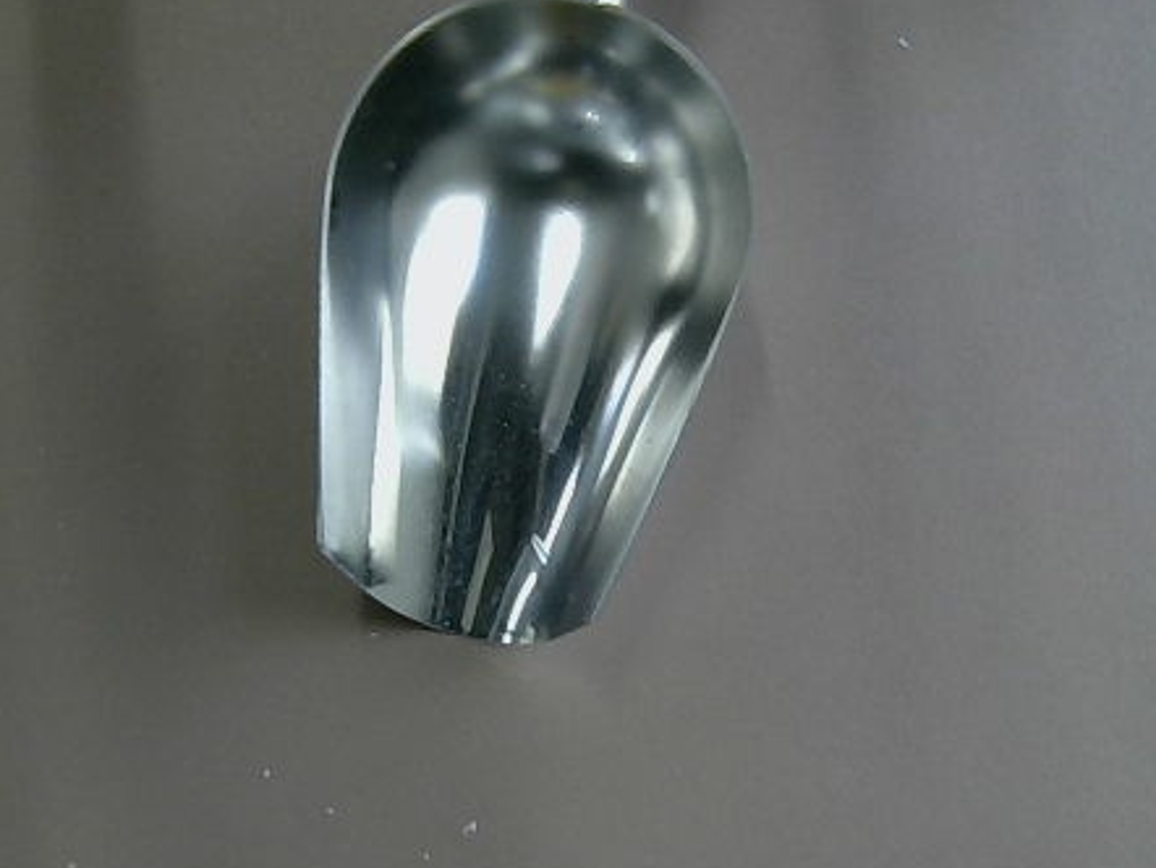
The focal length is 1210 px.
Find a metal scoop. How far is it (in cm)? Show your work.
Pixel: (537, 197)
Edge pixels: (323, 256), (731, 301)
Apparent size = sqrt((731 - 323)^2 + (301 - 256)^2) = 410 px
Physical size ≈ 9.4 cm
Depth = focal length * physical size / apparent size = 1210 * 9.4 / 410 = 27.7 cm
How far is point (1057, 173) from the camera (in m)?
0.306
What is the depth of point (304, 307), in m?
0.313
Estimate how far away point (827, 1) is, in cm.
31.2
